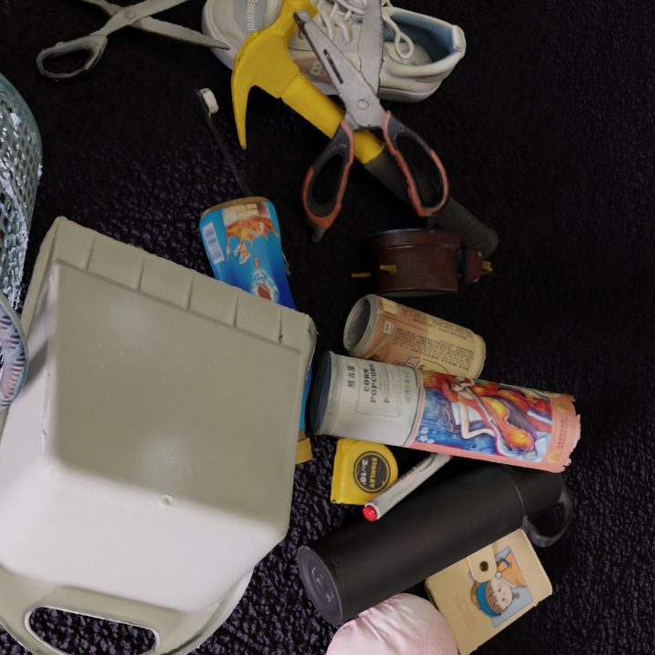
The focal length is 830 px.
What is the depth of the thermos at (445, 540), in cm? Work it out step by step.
Edge pixels: (303, 585), (564, 484)
Real span parallel to the image plane ≈ 23.8 cm
Apparent span = √((564 - 303)² + (585 - 484)²) = 280 px
Depth = focal length × real span / apparent span = 830 × 23.8 / 280 = 70.5 cm
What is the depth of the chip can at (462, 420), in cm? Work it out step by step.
Edge pixels: (314, 391), (580, 435)
Real span parallel to the image plane ≈ 22.8 cm
Apparent span = √((580 - 314)² + (435 - 391)²) = 270 px
Depth = focal length × real span / apparent span = 830 × 22.8 / 270 = 70.1 cm
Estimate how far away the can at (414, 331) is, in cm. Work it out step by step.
Edge pixels: (345, 322), (485, 350)
Real span parallel to the image plane ≈ 12.7 cm
Apparent span = √((485 - 345)² + (350 - 322)²) = 143 px
Depth = focal length × real span / apparent span = 830 × 12.7 / 143 = 73.7 cm
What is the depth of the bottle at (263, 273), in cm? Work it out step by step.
Edge pixels: (232, 199), (298, 463)
Real span parallel to the image plane ≈ 22.4 cm
Apparent span = √((298 - 232)² + (463 - 199)²) = 272 px
Depth = focal length × real span / apparent span = 830 × 22.4 / 272 = 68.4 cm
